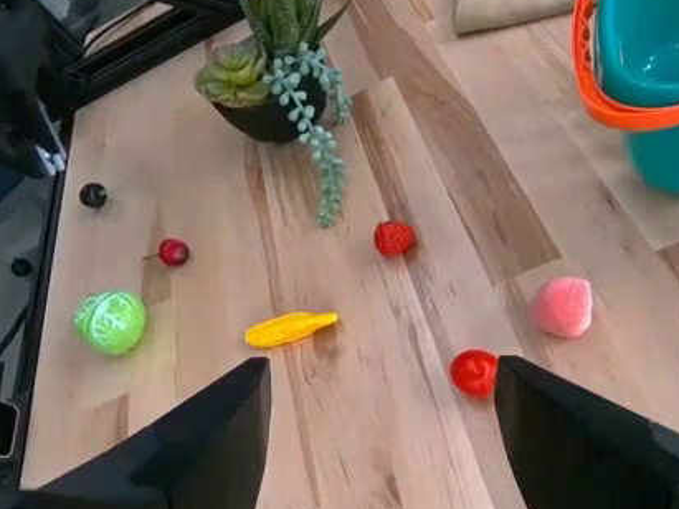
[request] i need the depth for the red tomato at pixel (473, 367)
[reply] 28.2 centimetres
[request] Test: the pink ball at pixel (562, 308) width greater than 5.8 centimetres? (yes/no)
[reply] No
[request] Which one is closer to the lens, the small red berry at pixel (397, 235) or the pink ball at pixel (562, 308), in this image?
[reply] The pink ball
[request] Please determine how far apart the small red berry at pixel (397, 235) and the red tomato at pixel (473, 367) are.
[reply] 10.5 centimetres
